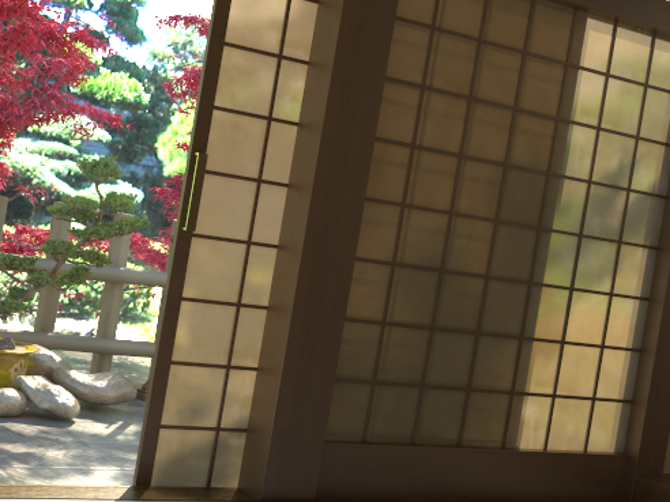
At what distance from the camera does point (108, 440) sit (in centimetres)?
577

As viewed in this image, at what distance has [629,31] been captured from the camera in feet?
18.4

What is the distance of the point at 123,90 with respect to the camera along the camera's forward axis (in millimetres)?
10807

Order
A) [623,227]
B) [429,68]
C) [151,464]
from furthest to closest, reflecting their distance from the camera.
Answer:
[623,227]
[429,68]
[151,464]

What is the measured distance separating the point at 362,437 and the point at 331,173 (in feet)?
3.75

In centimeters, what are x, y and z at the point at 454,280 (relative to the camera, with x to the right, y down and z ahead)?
(51, 13, 523)

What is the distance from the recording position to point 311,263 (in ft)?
15.5

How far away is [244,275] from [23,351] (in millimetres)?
1960

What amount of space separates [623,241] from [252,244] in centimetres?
193

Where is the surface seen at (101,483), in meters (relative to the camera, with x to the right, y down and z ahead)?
(-0.96, 0.95, 4.97)

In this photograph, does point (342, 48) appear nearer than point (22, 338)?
Yes

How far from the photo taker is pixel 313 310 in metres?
4.75

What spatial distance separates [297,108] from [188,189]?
1.89 ft

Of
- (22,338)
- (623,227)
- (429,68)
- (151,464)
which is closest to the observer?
(151,464)

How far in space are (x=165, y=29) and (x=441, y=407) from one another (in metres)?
6.54

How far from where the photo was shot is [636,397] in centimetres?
588

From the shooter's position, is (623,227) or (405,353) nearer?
(405,353)

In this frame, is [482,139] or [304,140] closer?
[304,140]

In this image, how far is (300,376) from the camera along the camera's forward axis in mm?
4754

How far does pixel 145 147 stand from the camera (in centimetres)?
1093

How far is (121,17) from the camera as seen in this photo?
35.2 ft

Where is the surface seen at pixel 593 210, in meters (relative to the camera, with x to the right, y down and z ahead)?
(1.19, -0.19, 5.61)

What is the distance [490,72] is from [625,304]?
138 centimetres
